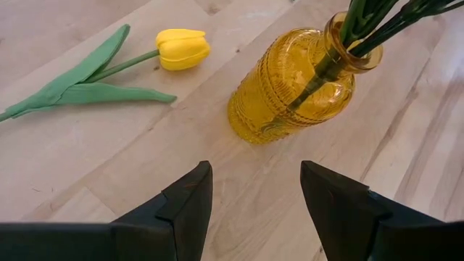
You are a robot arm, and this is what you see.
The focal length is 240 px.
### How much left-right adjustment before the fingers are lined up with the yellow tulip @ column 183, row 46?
It comes to 5.3 centimetres to the left.

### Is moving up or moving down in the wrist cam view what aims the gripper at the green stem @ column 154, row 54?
Nudge it up.

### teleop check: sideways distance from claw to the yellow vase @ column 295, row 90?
2.6 centimetres to the right to line up with the yellow vase @ column 295, row 90.

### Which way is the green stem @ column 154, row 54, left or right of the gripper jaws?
It's left for the green stem @ column 154, row 54.

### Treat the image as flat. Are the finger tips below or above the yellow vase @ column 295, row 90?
In the image, the finger tips are below the yellow vase @ column 295, row 90.

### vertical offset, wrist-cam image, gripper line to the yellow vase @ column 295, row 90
Nudge it 3.1 centimetres up.

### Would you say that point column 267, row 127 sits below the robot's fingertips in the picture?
No.

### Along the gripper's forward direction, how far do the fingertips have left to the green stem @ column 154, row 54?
The green stem @ column 154, row 54 is 11.0 centimetres ahead.

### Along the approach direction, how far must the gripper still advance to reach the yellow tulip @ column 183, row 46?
10.9 centimetres or so.

